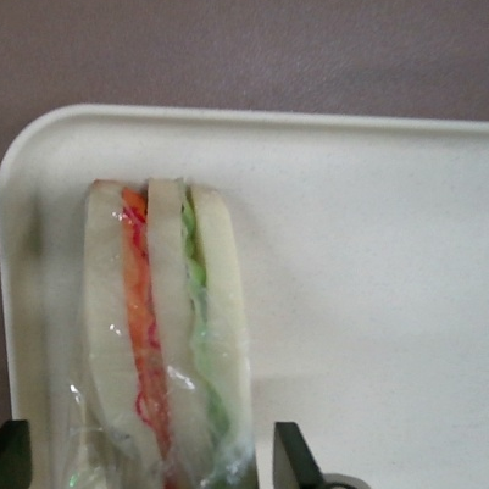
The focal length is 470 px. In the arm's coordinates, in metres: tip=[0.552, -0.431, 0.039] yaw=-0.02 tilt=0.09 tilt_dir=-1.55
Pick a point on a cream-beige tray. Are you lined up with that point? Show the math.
Cream-beige tray: pixel (406, 288)
Where the gripper would land: (154, 433)
Offset right in the picture ≈ 0.099 m
Offset up in the picture ≈ 0.041 m
Picture right, in the arm's axes = (cos(yaw), sin(yaw)) = (cos(-0.02), sin(-0.02)) = (1.000, -0.020)
Picture up, in the arm's axes = (-sin(yaw), cos(yaw)) = (0.020, 1.000)
Move = offset right · picture right + offset up · picture up = 0.099 · (1.000, -0.020) + 0.041 · (0.020, 1.000) = (0.100, 0.039) m
Goal = tip + move = (0.552, -0.431) + (0.100, 0.039) = (0.652, -0.392) m
Length of the move = √(0.100² + 0.039²) = 0.107 m
Lined up (within 0.02 m)? 0.107 ≥ 0.02, so no
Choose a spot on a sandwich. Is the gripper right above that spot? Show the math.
Sandwich: pixel (162, 385)
Where the gripper would land: (154, 433)
Offset right in the picture ≈ 0.004 m
Offset up in the picture ≈ 0.031 m
Picture right, in the arm's axes = (cos(yaw), sin(yaw)) = (cos(-0.02), sin(-0.02)) = (1.000, -0.020)
Picture up, in the arm's axes = (-sin(yaw), cos(yaw)) = (0.020, 1.000)
Move = offset right · picture right + offset up · picture up = 0.004 · (1.000, -0.020) + 0.031 · (0.020, 1.000) = (0.005, 0.031) m
Goal = tip + move = (0.552, -0.431) + (0.005, 0.031) = (0.557, -0.400) m
Length of the move = √(0.005² + 0.031²) = 0.031 m
Lined up (within 0.02 m)? 0.031 ≥ 0.02, so no
